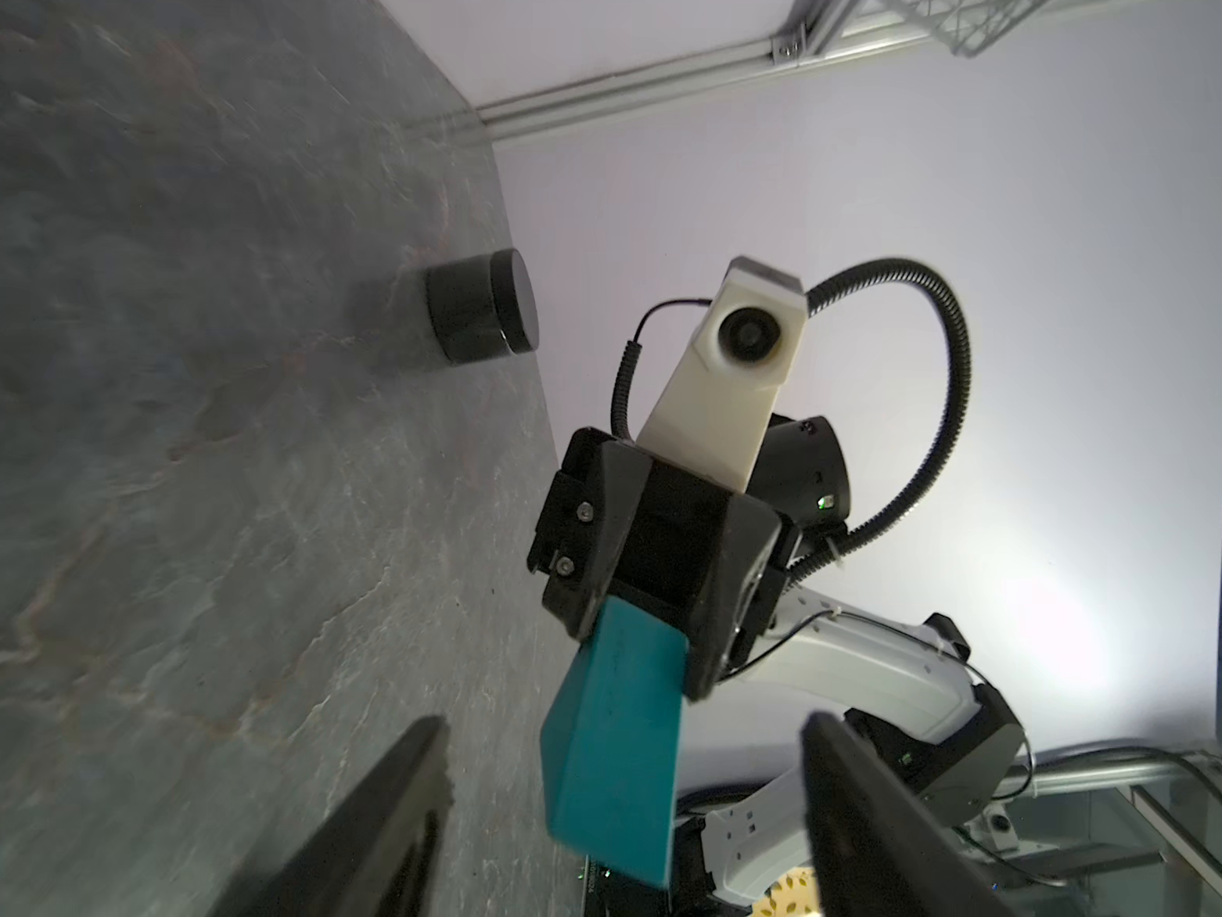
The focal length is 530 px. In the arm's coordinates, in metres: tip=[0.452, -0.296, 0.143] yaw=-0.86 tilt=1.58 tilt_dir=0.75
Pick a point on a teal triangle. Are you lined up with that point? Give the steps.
Teal triangle: pixel (610, 759)
Going straight down, the gripper lands at: (29, 850)
Offset right in the picture ≈ 0.020 m
Offset up in the picture ≈ 0.011 m
Picture right, in the arm's axes = (cos(yaw), sin(yaw)) = (cos(-0.86), sin(-0.86)) = (0.652, -0.758)
Picture up, in the arm's axes = (-sin(yaw), cos(yaw)) = (0.758, 0.652)
Move = offset right × picture right + offset up × picture up = 0.020 × (0.652, -0.758) + 0.011 × (0.758, 0.652) = (0.021, -0.008) m
Target = tip + move = (0.452, -0.296) + (0.021, -0.008) = (0.473, -0.304) m
Distance to move = √(0.021² + (-0.008)²) = 0.022 m
Lined up (within 0.02 m)? 0.022 ≥ 0.02, so no
